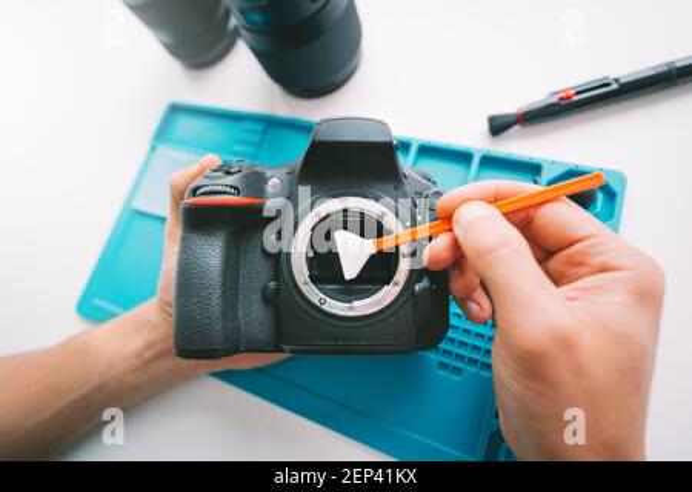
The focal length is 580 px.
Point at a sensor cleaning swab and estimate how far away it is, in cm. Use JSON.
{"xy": [368, 249], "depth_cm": 28.7}
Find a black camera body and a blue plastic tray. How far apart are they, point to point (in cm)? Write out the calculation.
Black camera body: at (297, 257), depth ≈ 29.2 cm
Blue plastic tray: at (336, 385), depth ≈ 37.9 cm
Offset across the image ≈ 8.6 cm
Depth offset = 37.9 - 29.2 = 8.7 cm
Distance = sqrt(offset across the image^2 + depth offset^2) = sqrt(8.6^2 + 8.7^2) = 12.2 cm
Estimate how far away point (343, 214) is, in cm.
29.5
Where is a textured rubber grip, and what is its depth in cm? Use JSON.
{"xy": [222, 283], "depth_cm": 28.9}
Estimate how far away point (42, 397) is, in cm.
38.0
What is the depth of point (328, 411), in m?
0.37
